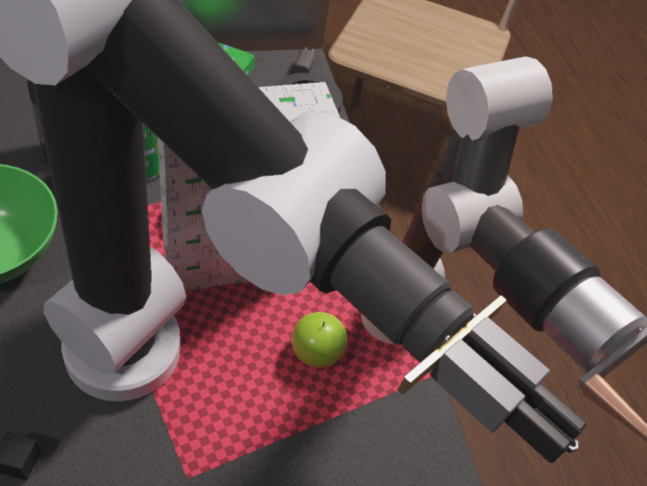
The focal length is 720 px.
camera-nearest of the point at 604,341 and the charger at 304,61: The point at 604,341.
the charger at 304,61 → the point at 604,341 length: 0.836 metres.
depth to the point at 454,436: 0.888 metres.
the point at 518,146 camera distance: 2.510 metres.
